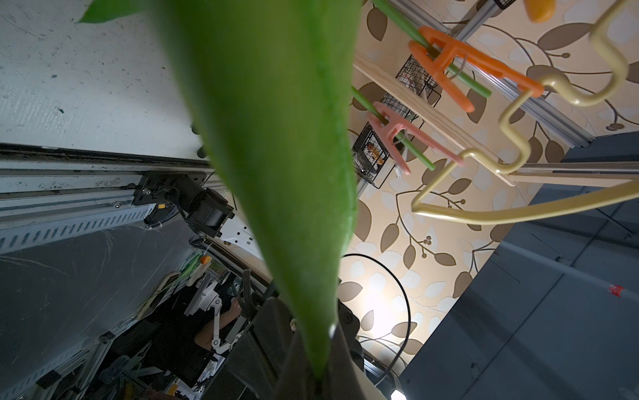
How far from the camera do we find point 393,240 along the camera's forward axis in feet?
2.721

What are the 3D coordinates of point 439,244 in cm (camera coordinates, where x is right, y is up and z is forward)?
(43.5, -15.0, 80.3)

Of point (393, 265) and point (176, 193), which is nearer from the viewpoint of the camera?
point (176, 193)

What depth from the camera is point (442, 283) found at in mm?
809

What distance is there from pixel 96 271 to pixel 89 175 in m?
0.230

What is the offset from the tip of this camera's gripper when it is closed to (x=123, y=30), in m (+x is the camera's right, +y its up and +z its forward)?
(-0.232, 0.237, 0.168)

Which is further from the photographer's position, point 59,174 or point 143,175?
point 143,175

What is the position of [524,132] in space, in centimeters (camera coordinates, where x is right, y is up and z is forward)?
(70.9, 21.8, 76.6)

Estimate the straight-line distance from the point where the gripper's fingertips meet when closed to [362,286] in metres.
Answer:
0.814

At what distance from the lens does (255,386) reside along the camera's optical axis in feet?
0.518

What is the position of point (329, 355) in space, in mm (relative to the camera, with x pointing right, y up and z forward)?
(3, -46, 70)

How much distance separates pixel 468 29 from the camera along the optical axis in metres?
0.653

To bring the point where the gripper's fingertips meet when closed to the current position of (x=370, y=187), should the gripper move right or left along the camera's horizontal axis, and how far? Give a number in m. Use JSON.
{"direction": "right", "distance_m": 0.187}

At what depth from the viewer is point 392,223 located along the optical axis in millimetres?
825

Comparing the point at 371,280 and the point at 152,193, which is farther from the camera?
the point at 371,280

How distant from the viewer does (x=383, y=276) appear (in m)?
0.835

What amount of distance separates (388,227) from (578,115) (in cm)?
65.8

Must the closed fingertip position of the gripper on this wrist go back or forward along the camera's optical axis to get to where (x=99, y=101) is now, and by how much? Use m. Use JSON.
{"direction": "forward", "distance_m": 0.187}

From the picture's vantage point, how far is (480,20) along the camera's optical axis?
2.001 feet

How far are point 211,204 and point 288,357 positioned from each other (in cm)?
46.3

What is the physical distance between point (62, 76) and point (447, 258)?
0.985 meters

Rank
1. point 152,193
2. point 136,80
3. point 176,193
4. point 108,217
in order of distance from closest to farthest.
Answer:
point 136,80
point 108,217
point 152,193
point 176,193

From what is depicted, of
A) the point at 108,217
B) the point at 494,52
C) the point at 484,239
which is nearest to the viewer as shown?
the point at 108,217

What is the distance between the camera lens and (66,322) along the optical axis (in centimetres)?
44.6

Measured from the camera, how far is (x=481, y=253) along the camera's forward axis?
0.798m

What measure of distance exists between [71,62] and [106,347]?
2.331ft

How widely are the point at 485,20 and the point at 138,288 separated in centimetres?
118.3
